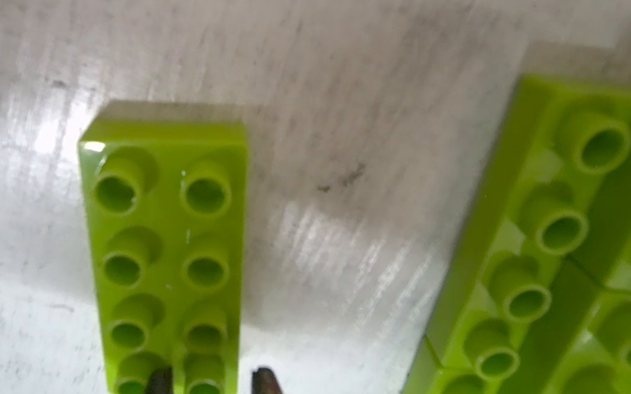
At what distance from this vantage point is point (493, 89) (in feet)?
0.321

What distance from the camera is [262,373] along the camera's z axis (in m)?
0.095

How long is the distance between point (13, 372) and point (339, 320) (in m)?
0.087

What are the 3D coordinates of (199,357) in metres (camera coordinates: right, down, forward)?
(-0.026, 0.033, 0.095)

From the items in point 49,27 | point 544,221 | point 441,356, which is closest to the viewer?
point 49,27

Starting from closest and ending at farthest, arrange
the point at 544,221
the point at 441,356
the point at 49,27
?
the point at 49,27 < the point at 544,221 < the point at 441,356

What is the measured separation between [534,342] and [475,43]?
61 mm

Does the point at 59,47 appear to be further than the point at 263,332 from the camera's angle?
No

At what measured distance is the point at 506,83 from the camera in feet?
0.321

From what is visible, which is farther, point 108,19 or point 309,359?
point 309,359

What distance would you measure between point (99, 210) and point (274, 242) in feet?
0.138

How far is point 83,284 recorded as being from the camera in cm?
9.7

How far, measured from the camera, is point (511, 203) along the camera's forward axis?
9.5 cm

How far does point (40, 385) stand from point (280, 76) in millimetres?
100

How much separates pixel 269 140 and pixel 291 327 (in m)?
0.049

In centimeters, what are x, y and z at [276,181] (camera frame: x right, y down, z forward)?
(-0.9, -0.3, 9.6)

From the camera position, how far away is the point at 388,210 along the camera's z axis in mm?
105

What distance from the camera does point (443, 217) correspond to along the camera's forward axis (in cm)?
10.9

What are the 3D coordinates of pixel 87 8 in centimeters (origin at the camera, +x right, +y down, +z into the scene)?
(-4.2, -3.3, 7.1)

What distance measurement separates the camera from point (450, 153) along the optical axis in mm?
102

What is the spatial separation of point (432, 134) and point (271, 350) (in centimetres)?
6.4

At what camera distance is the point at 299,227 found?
0.336ft

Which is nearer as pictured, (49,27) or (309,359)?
(49,27)
